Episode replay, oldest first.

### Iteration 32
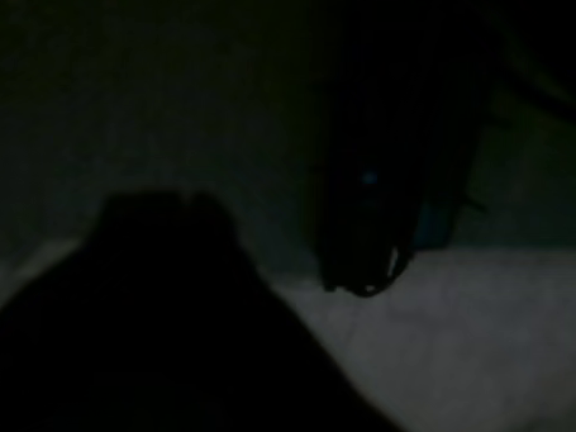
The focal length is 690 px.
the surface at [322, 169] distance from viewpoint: 22.0 in.
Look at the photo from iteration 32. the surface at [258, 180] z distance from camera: 22.0 in.

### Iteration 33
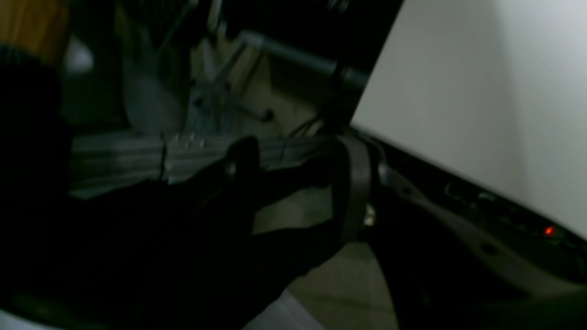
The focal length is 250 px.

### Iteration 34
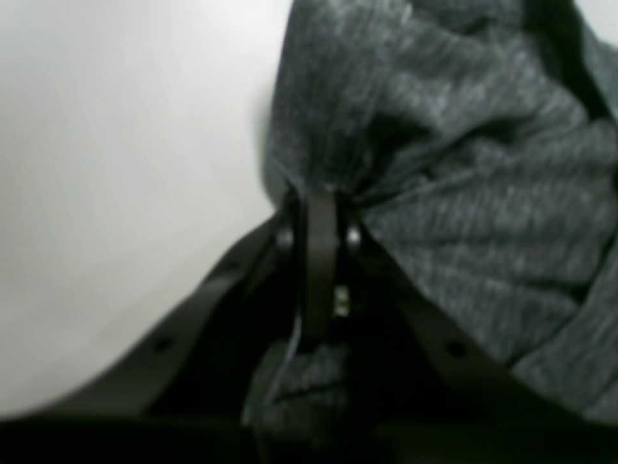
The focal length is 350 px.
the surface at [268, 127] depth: 4.4 in.
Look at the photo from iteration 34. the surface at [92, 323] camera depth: 4.3 in.
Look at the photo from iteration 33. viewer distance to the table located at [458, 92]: 8.7 in.
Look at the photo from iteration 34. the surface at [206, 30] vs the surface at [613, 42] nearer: The surface at [206, 30].
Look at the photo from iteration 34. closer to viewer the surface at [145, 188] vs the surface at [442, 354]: The surface at [442, 354].
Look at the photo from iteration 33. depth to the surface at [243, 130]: 63.0 in.
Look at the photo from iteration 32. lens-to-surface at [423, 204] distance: 21.6 in.
